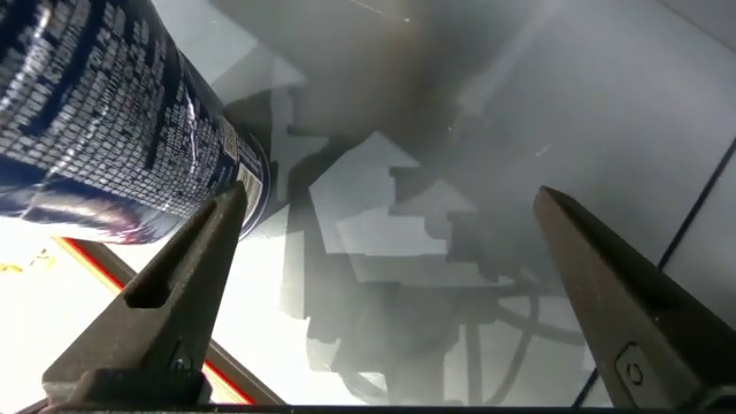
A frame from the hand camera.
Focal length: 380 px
depth order the point at <46, 158> vs the point at <280, 230> - farther ... point at <280, 230>
real distance the point at <712, 290> to the point at <46, 158> (millimetres) ... 276
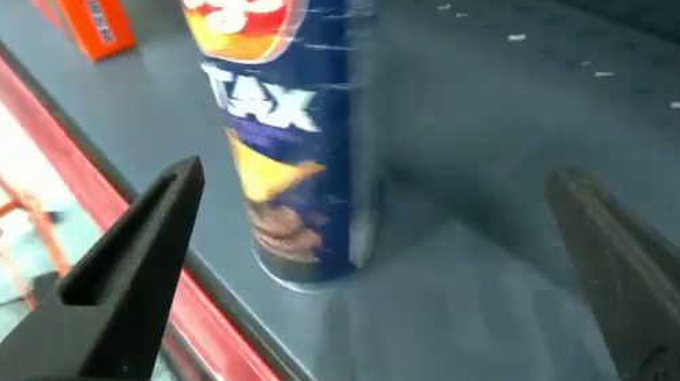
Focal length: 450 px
depth order the point at <222, 313> vs the point at <399, 90> - farther ... point at <399, 90>
real distance the point at <311, 108> to the point at <466, 229> (millimetres) ... 157
